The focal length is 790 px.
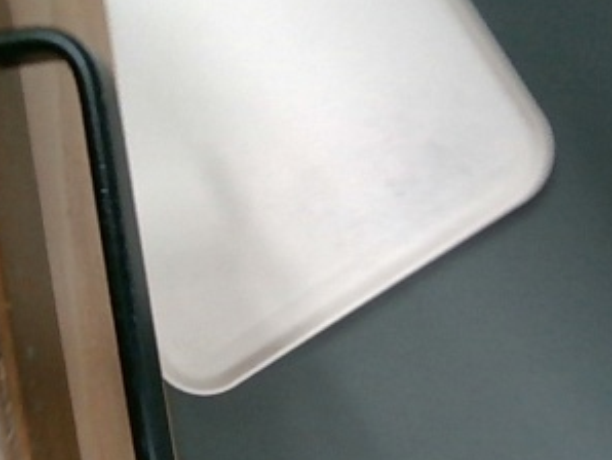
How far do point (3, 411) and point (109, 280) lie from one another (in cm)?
3.8

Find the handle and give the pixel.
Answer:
(126,335)

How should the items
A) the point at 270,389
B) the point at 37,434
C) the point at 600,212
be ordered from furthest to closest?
1. the point at 270,389
2. the point at 600,212
3. the point at 37,434

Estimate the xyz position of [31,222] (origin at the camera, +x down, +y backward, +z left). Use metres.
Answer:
(-0.001, -0.186, 0.062)

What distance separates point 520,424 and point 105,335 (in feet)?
1.042

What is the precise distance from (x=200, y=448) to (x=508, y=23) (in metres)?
0.317

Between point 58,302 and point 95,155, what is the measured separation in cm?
3.6

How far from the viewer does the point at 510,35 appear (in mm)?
460

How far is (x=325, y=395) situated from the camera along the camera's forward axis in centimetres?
47.7

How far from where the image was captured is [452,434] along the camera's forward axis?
1.515 ft

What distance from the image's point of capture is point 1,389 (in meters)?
0.168

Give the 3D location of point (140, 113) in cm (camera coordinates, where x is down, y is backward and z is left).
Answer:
(-7.0, -49.9, 10.0)

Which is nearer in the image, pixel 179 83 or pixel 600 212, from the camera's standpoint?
pixel 600 212

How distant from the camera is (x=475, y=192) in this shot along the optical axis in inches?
18.19

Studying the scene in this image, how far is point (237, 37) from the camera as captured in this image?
0.488 m

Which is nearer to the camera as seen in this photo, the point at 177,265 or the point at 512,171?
the point at 512,171

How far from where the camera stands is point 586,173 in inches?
17.74

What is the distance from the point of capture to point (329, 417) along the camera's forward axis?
1.563ft
